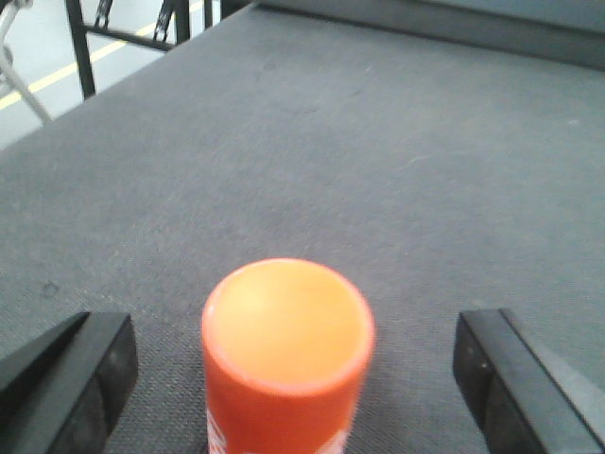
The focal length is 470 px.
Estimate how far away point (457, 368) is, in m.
0.107
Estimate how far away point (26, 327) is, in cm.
19.1
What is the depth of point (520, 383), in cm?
8.3
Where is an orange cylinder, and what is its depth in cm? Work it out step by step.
Pixel: (288, 325)
Endpoints: (203, 356), (371, 356)
Apparent size = 371 − 203 = 168 px
Physical size ≈ 3.7 cm
Depth = focal length × physical size / apparent size = 470 × 3.7 / 168 = 10.4 cm
